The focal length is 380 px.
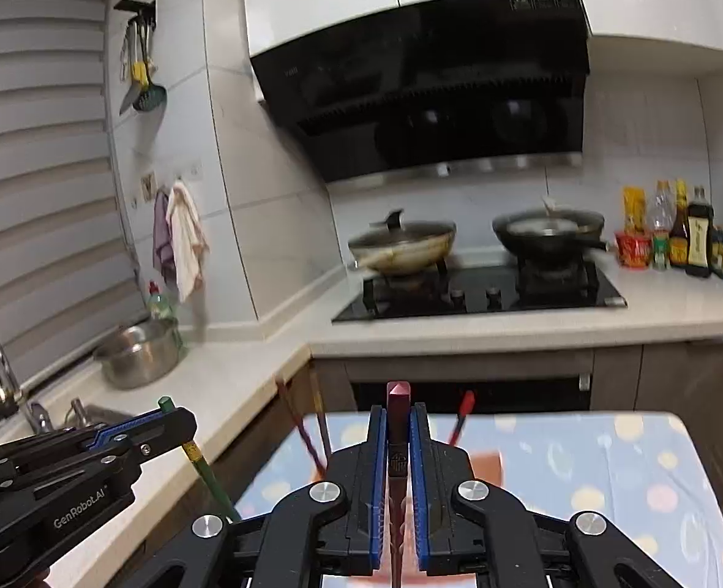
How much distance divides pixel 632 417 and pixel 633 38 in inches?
34.59

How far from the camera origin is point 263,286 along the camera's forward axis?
101.8 centimetres

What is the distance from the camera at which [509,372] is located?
78.6 cm

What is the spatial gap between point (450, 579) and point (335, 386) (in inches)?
26.22

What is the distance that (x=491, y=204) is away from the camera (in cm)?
122.9

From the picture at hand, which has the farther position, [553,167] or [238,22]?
[553,167]

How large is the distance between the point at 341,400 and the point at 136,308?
2.440 ft

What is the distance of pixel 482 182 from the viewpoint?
1215 mm

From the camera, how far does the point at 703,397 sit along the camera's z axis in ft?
2.027

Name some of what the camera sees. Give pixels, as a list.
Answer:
- dark red chopstick [395,550]

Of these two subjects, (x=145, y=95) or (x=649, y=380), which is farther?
(x=145, y=95)

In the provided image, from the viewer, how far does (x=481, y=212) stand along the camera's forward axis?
125.0 centimetres

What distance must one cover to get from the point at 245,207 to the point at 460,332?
631mm

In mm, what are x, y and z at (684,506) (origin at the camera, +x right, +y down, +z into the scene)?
(400, 261, 287)

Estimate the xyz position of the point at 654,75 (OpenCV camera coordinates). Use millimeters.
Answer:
(973, -797, 851)

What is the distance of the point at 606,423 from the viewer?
0.472 m

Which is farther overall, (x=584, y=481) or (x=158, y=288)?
(x=158, y=288)

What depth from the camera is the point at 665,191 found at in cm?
90.9
